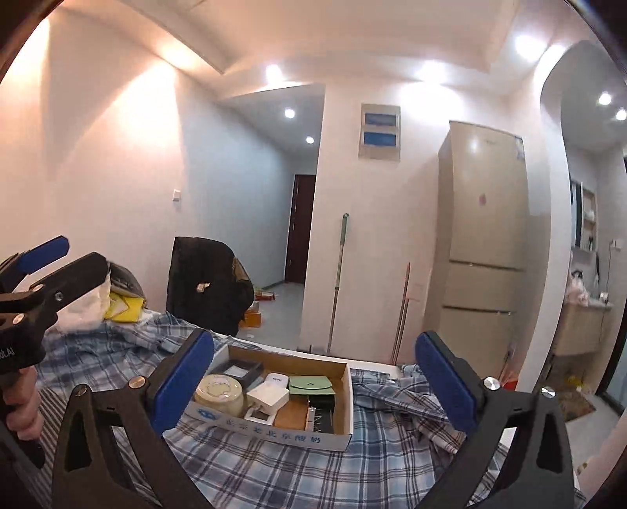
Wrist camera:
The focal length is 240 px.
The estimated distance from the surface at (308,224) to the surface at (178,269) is 328.7cm.
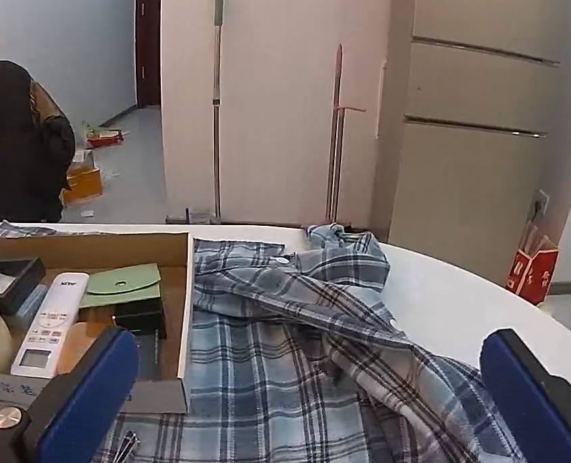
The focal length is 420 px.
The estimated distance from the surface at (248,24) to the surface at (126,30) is 296.9cm.
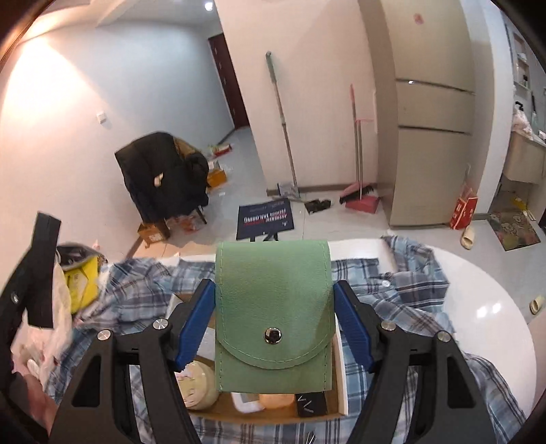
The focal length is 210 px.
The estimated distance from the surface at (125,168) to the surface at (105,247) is 75.5cm.
